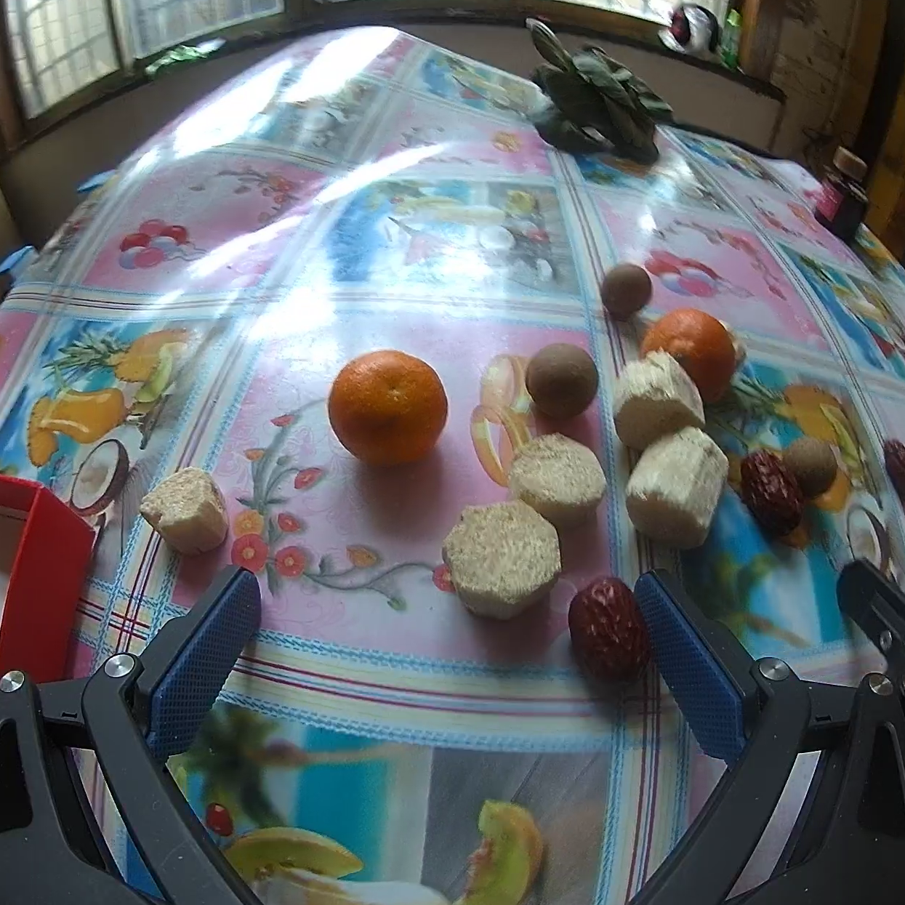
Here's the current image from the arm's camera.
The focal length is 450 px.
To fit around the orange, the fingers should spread 33 mm.
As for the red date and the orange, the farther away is the orange.
